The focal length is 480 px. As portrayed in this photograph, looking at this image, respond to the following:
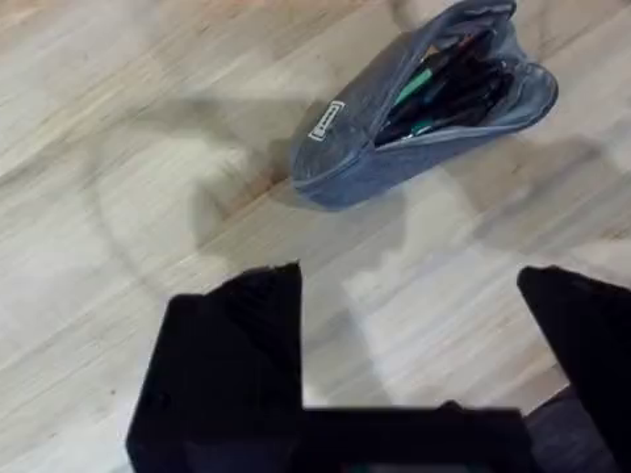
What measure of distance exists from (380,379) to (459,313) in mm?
105

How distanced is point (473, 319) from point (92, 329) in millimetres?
372

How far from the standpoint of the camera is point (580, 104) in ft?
1.590

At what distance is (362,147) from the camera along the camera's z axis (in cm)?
35.7

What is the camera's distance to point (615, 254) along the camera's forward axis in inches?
20.30

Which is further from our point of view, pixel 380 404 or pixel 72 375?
pixel 380 404

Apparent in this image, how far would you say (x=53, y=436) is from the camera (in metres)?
0.437

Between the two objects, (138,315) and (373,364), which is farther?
(373,364)

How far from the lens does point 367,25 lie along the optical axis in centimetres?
43.7

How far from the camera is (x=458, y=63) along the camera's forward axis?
42.1 cm

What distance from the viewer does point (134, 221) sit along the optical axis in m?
0.425

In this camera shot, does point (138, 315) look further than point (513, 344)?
No

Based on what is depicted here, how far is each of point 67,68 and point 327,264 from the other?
285mm

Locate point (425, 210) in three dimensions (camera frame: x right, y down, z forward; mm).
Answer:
(107, -25, 472)

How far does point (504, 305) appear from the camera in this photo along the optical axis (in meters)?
0.501

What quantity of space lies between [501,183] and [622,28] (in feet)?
0.628

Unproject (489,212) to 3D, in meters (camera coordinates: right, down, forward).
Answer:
(0.174, -0.024, 0.484)

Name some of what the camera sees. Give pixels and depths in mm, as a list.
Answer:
- small label (326, 118): 404 mm
